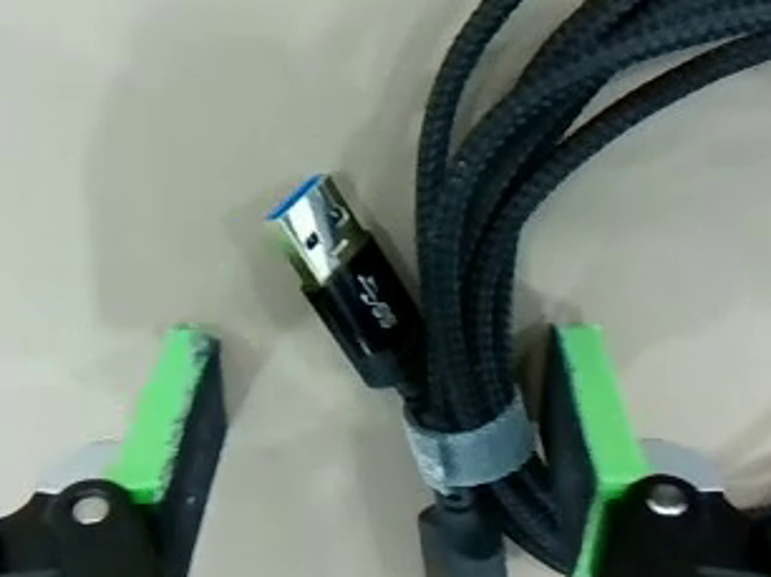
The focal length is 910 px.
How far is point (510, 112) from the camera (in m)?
0.122
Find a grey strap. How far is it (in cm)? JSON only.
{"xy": [454, 457], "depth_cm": 13.4}
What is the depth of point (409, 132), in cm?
13.9
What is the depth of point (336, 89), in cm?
13.7
